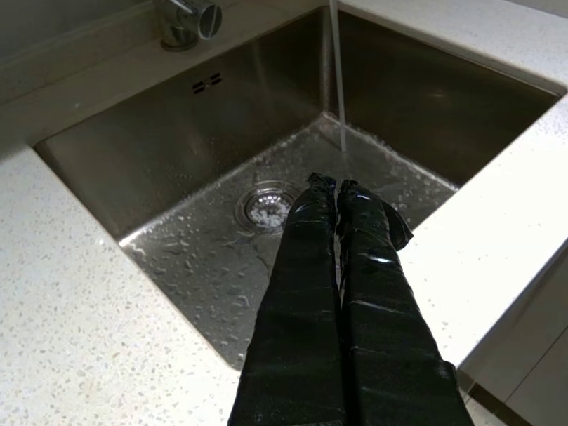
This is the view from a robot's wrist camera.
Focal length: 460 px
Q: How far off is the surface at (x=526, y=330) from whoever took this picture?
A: The surface at (x=526, y=330) sits about 82.3 cm away.
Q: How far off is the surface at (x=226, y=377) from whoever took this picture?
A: The surface at (x=226, y=377) sits about 31.3 cm away.
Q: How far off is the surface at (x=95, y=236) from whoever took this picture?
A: The surface at (x=95, y=236) sits about 41.6 cm away.
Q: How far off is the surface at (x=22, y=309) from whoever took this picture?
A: The surface at (x=22, y=309) sits about 37.0 cm away.
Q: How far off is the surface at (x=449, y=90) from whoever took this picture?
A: The surface at (x=449, y=90) sits about 66.1 cm away.
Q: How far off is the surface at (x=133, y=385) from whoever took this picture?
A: The surface at (x=133, y=385) sits about 31.4 cm away.
